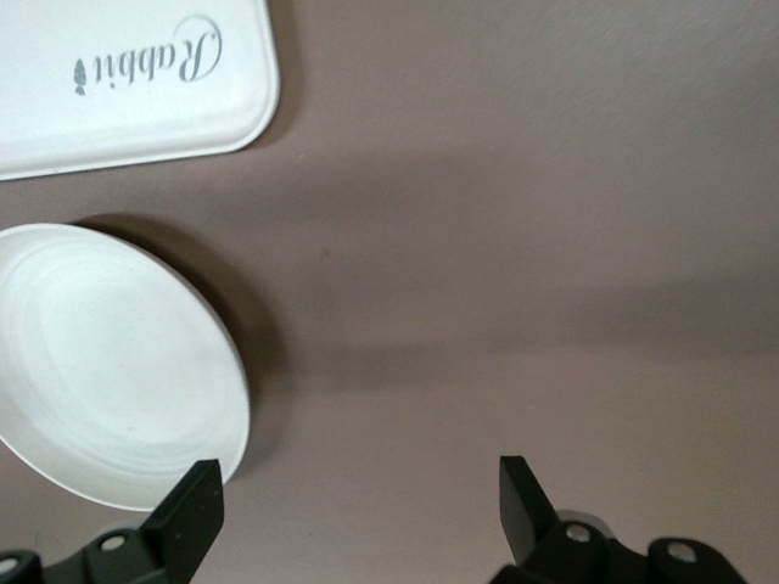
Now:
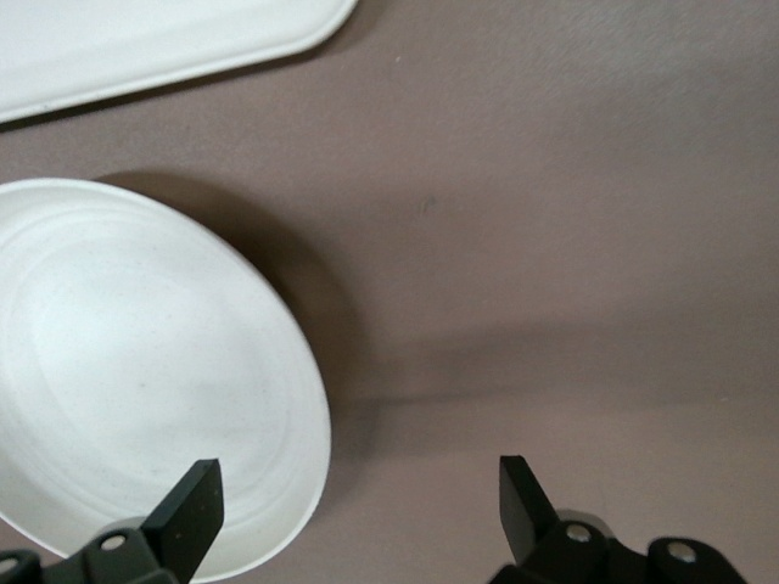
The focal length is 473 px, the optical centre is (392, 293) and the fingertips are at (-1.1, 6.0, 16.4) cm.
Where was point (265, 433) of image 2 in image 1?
[211, 404]
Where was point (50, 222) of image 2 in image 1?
[55, 247]
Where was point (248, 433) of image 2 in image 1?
[199, 403]
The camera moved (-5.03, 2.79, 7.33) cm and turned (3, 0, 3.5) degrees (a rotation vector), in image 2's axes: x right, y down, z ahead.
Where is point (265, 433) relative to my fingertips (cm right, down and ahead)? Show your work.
Same point in image 1: (211, 404)
Lens distortion: small
Without the rotation = (211, 404) rotated by (-3, 0, -3.5) degrees = (216, 442)
Parallax in x = 216 - 265 = -49 px
Pixels from centre = 216 - 392 = -176 px
Depth = (focal length * move right - pixels from centre * move ahead) / parallax = (473 * (-5.03) - (-176) * 7.33) / (-49) = (-2379.19 - (-1290.08)) / (-49) = -1089.11 / (-49) = 22.2 cm
Right of the camera = (x - centre x) * depth / focal length = (265 - 392) * 22.2 / 473 = -6.0 cm
Down from the camera = (y - centre y) * depth / focal length = (433 - 293) * 22.2 / 473 = 6.6 cm
From the fingertips = (right, down, depth) - fingertips = (-6.0, 6.6, 22.2) - (-1.1, 6.0, 16.4) = (-4.9, 0.6, 5.8) cm
Between the fingers? no
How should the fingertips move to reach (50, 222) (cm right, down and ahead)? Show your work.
Same point in image 1: (55, 247)
Lens distortion: small
Without the rotation = (55, 247) rotated by (-3, 0, -3.5) degrees = (54, 292)
Parallax in y = 292 - 222 = 70 px
Pixels from centre = 292 - 293 = -1 px
Depth = (focal length * move down - pixels from centre * move ahead) / parallax = (473 * 2.79 - (-1) * 7.33) / 70 = (1319.67 - (-7.33)) / 70 = 1327 / 70 = 19.0 cm
Right of the camera ~ -13.9 cm
Down from the camera ~ -2.9 cm
From the fingertips = (right, down, depth) - fingertips = (-13.9, -2.9, 19.0) - (-1.1, 6.0, 16.4) = (-12.8, -8.9, 2.6) cm
Between the fingers? no
